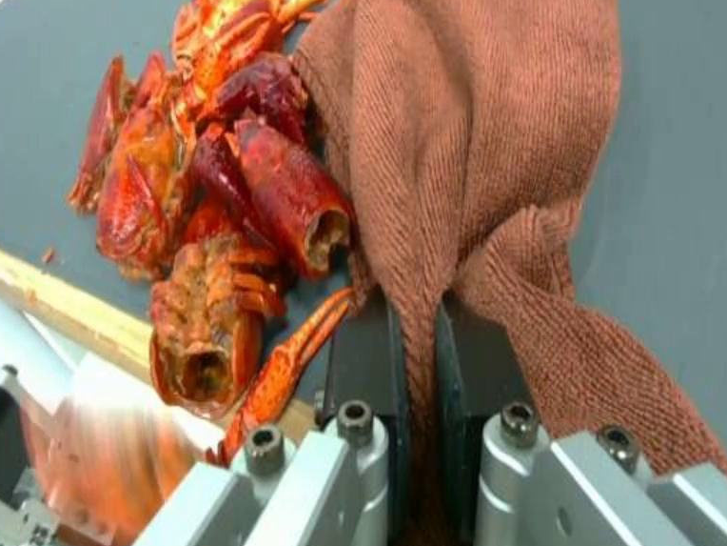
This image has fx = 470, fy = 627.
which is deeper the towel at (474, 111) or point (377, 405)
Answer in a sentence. The towel at (474, 111), it's more distant.
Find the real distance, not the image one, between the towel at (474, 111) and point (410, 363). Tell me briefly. Around 65 mm.
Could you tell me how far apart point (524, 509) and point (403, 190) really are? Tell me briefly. 72 mm
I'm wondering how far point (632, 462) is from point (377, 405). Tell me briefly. Around 47 mm, point to point.
